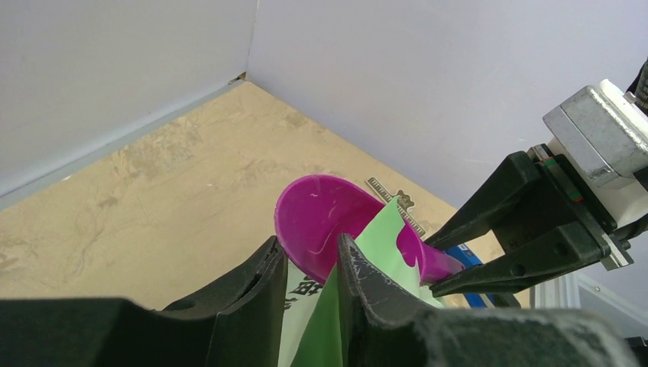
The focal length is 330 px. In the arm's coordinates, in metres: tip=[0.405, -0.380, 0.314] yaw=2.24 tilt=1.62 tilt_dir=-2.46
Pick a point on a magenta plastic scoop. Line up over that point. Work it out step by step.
Magenta plastic scoop: pixel (327, 208)
Spot straight below the gripper: (310, 245)
Error right in the image ≈ 0.008 m
Error up in the image ≈ 0.023 m
Image right, in the arm's axes = (cos(yaw), sin(yaw)) = (cos(2.24), sin(2.24)) = (-0.620, 0.784)
Image up, in the arm's axes = (-sin(yaw), cos(yaw)) = (-0.784, -0.620)
Move = error right × image right + error up × image up = 0.008 × (-0.620, 0.784) + 0.023 × (-0.784, -0.620) = (-0.023, -0.008) m
New position = tip + move = (0.405, -0.380) + (-0.023, -0.008) = (0.382, -0.388) m
Distance to move = √((-0.023)² + (-0.008)²) = 0.024 m
Lined up before the move (within 0.02 m)? 0.024 ≥ 0.02, so no
